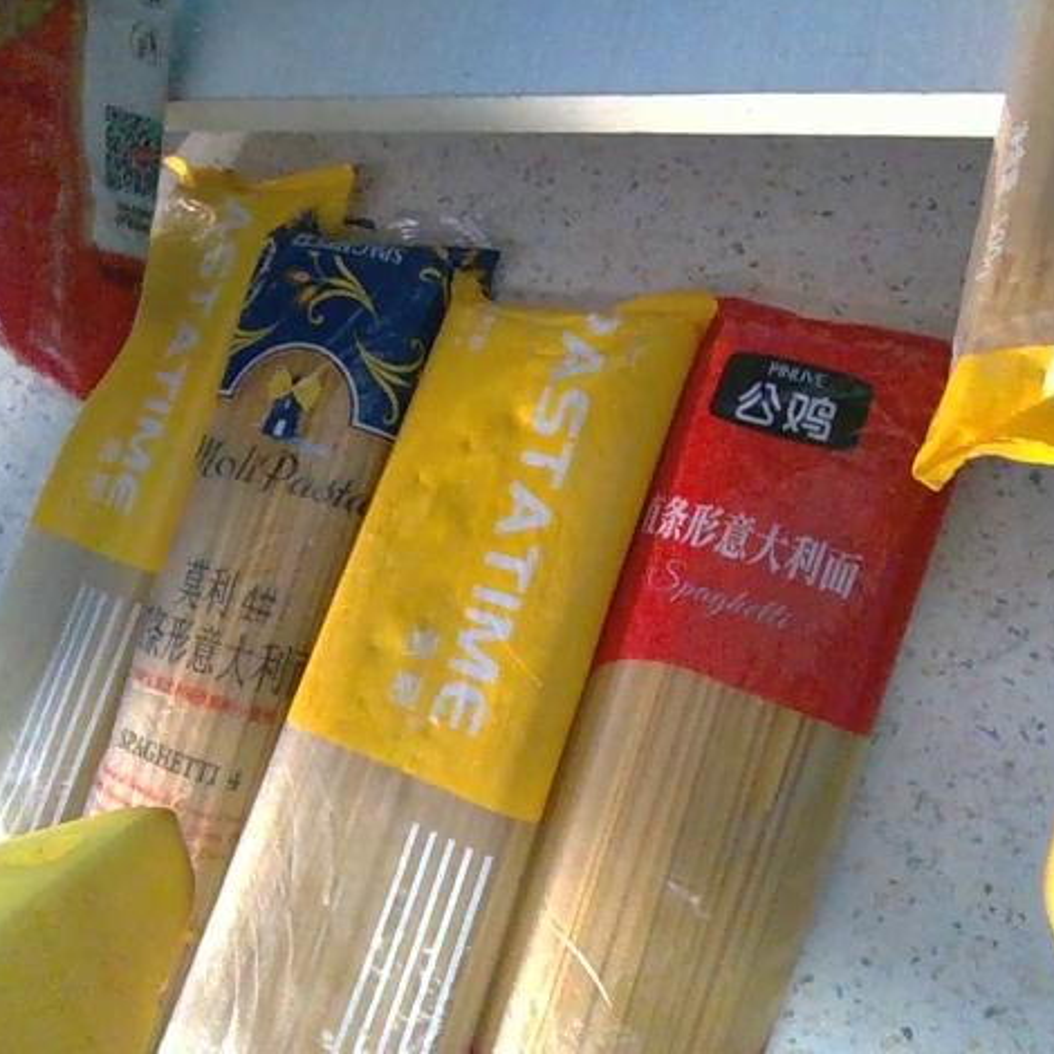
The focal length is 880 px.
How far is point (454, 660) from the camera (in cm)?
24.5
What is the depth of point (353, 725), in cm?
25.1
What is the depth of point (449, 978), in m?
0.229
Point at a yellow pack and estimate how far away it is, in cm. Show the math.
Location: (447, 671)
Endpoints: (411, 774), (570, 311)
Span in pixels = √((570 − 411)² + (774 − 311)²) = 490 px
Actual span ≈ 14.0 cm
Depth = focal length × actual span ÷ span in pixels = 880 × 14.0 ÷ 490 = 25.1 cm
